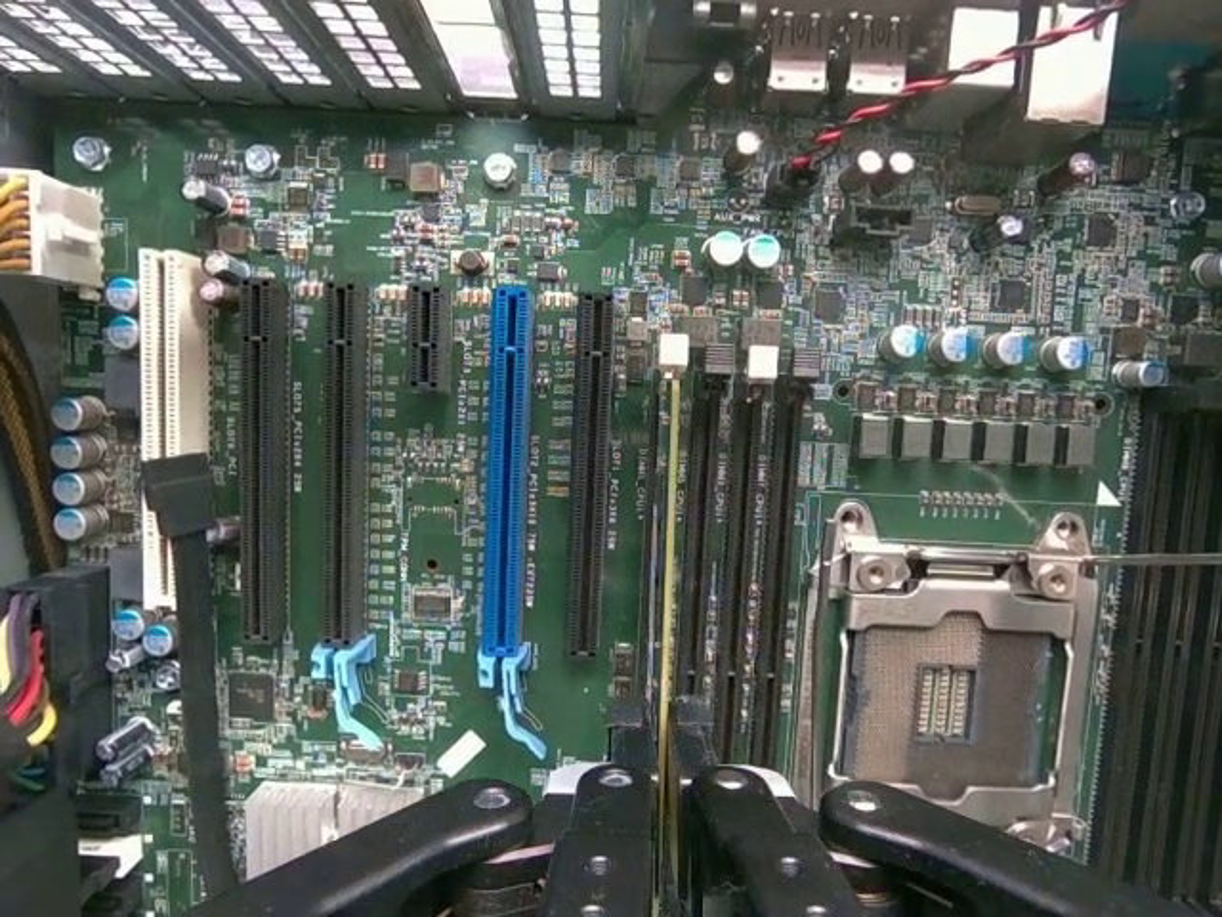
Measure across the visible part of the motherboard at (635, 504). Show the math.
Actual span ≈ 26.8 cm
Endpoints: (74, 511), (1126, 498)
Apparent span = √((1126 − 74)² + (511 − 498)²) = 1052 px
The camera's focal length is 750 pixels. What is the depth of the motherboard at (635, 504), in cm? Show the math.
Distance from the camera = focal length × actual span / apparent span = 750 × 26.8 / 1052 = 19.1 cm
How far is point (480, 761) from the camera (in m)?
0.200
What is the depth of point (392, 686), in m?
0.198
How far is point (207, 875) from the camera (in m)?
0.199
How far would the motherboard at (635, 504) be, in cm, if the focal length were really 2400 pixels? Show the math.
Distance from the camera = focal length × actual span / apparent span = 2400 × 26.8 / 1052 = 61.1 cm
